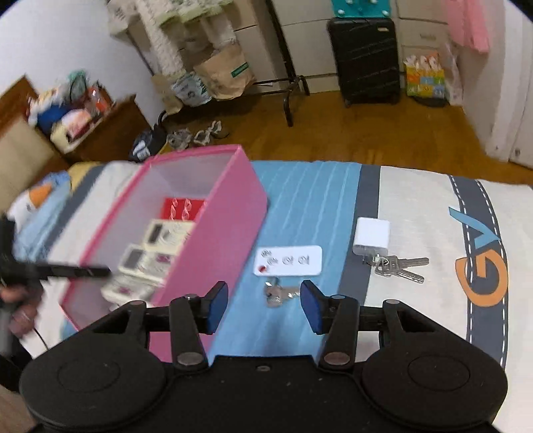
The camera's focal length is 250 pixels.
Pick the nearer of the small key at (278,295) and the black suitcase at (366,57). The small key
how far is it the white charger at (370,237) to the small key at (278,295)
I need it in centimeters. Roughly 12.1 cm
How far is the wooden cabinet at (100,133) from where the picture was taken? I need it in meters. Roughly 0.881 m
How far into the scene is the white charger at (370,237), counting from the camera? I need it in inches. Roughly 10.0 in
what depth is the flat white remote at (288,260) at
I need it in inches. Roughly 11.4 in
